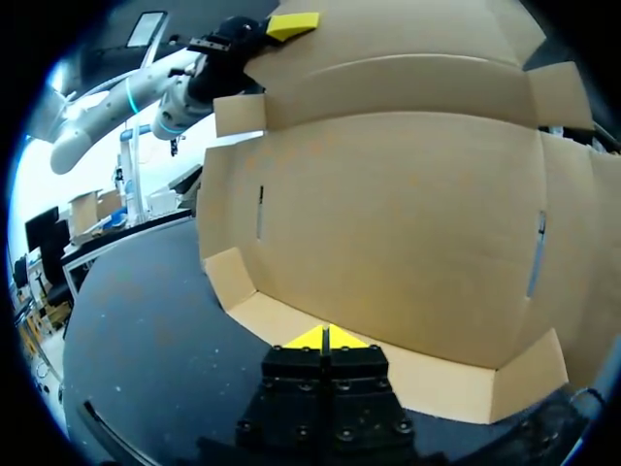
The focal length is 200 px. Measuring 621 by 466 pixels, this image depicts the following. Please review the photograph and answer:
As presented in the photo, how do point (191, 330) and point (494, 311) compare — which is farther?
point (191, 330)

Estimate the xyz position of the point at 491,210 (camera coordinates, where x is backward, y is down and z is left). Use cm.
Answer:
(-6.8, -1.7, -7.5)

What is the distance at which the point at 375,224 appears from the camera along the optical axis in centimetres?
10.4

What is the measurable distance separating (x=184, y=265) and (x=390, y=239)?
0.838ft

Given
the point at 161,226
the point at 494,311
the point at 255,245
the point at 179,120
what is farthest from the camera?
the point at 161,226

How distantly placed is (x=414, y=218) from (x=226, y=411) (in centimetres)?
13.2

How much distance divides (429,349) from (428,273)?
0.046m

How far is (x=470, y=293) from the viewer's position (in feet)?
0.256

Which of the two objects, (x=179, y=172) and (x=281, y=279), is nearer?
(x=281, y=279)

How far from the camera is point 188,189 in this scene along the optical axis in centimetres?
177.7

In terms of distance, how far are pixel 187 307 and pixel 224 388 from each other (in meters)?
0.096

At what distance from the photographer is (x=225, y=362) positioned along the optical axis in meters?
0.097

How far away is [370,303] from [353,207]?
56mm

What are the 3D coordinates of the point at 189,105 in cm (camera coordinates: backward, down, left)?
(-18.0, -19.7, 18.5)

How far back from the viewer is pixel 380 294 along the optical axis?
0.109 metres

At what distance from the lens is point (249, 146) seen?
0.503 ft

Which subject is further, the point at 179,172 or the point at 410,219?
the point at 179,172

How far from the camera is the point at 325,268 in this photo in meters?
0.128

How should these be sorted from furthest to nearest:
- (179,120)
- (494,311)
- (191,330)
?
1. (179,120)
2. (191,330)
3. (494,311)

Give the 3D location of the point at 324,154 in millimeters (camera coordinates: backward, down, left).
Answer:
(-114, -57, 0)

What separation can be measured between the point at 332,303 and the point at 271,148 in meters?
0.122

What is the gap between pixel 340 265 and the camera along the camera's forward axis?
121 millimetres

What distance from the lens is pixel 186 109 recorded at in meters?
0.187
